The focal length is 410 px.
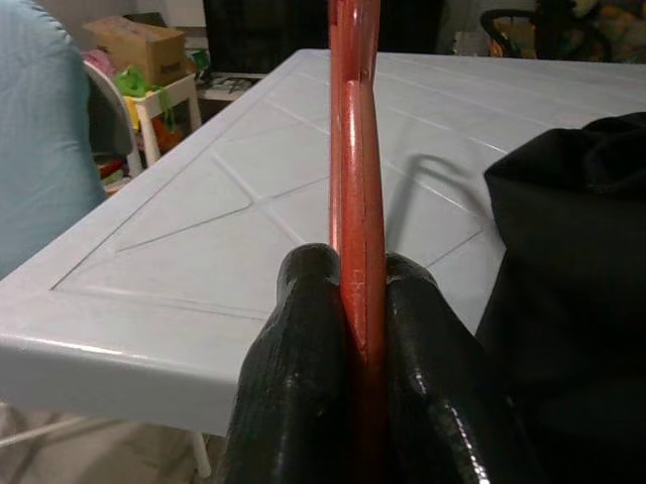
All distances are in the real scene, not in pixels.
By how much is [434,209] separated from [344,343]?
0.726 feet

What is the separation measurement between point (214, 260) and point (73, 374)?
8.0 centimetres

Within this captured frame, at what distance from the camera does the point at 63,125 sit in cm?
65.5

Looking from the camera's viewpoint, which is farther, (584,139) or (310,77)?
(310,77)

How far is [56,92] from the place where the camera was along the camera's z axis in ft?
2.111

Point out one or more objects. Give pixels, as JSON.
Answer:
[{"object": "red hanger", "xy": [353, 151]}]

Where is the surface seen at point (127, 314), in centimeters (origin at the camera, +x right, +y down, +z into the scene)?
(-8.8, 3.3, 18.3)

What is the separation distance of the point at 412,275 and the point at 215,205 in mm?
212

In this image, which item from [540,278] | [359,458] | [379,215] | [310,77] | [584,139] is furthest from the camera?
[310,77]

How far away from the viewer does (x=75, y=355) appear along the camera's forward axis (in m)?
0.167

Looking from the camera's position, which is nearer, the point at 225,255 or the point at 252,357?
the point at 252,357

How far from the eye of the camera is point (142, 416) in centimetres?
17.6

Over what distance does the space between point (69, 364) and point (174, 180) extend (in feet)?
0.523

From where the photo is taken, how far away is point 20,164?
0.633 meters

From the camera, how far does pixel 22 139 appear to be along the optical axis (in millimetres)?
631

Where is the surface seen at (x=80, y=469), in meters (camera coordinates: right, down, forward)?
(-0.493, 0.461, 0.824)

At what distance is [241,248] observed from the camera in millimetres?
228

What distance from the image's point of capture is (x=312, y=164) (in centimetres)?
32.7
